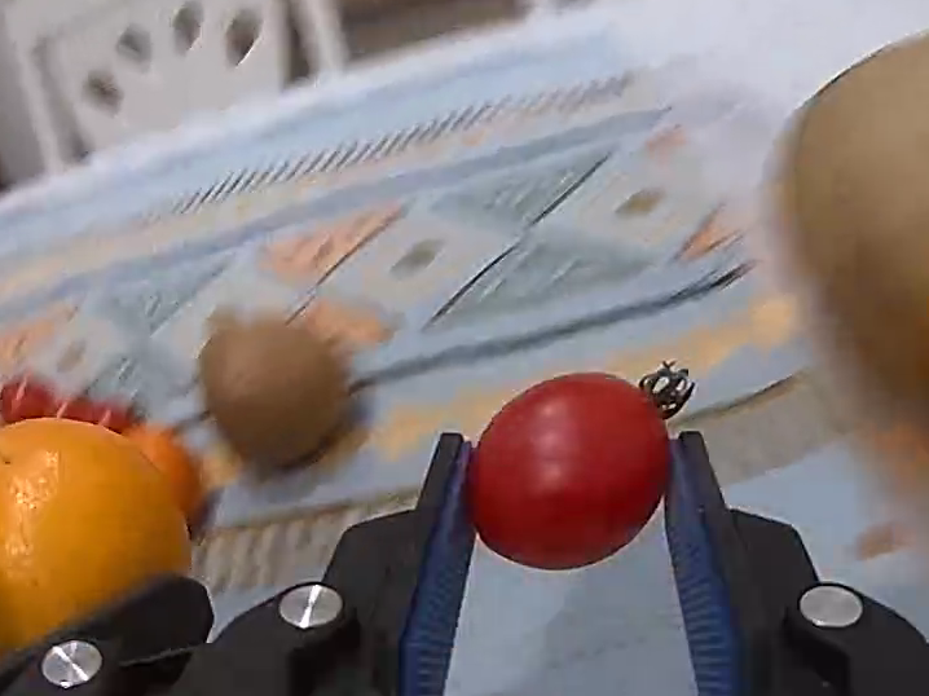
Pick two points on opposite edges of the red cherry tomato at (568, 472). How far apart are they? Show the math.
Actual size ≈ 3.0 cm
Edge pixels: (546, 570), (592, 373)
Apparent size = √((592 − 546)² + (570 − 373)²) = 202 px
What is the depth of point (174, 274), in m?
0.393
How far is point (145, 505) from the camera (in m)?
0.123
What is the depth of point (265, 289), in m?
0.363
